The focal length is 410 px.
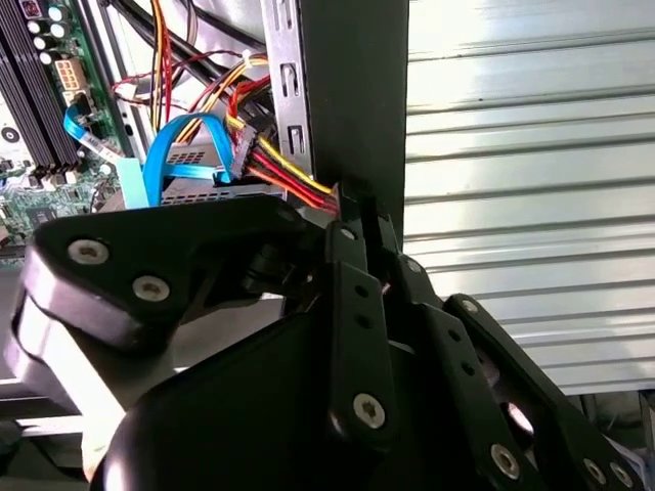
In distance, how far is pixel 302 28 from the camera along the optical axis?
0.135m

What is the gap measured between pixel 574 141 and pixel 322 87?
290 mm

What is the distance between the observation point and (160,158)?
0.152 metres

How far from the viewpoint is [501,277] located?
1.366 ft

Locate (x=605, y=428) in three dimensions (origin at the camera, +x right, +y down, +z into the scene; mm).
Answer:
(509, 337, 730)

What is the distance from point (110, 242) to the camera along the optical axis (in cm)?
7.7

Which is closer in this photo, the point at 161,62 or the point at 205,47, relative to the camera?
the point at 161,62

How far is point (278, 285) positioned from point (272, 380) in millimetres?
46

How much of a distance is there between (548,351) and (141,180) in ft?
1.607

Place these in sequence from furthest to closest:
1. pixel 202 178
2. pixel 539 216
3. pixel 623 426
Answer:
pixel 623 426 > pixel 539 216 > pixel 202 178

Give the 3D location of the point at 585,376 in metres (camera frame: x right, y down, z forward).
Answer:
(0.319, 0.164, 0.492)

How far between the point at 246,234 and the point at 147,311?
36mm

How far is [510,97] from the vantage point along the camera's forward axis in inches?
12.56

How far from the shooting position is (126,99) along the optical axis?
294 millimetres

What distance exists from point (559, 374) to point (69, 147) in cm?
56.5

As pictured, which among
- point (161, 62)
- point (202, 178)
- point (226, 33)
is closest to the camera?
point (161, 62)

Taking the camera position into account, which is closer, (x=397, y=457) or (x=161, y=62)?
(x=397, y=457)

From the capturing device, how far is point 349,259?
11.4 centimetres

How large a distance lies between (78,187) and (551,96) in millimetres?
388

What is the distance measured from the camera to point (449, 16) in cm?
28.6

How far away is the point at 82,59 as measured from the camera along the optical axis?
0.278 meters

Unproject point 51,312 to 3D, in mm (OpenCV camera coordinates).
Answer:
(-48, 12, 70)

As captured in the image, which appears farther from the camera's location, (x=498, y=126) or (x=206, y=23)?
(x=498, y=126)
